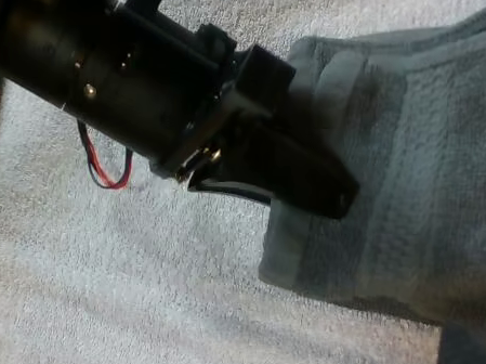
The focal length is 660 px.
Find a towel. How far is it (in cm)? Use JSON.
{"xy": [414, 106], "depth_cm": 31.4}
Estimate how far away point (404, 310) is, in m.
0.325
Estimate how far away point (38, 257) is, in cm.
46.3
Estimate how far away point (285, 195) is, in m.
0.289
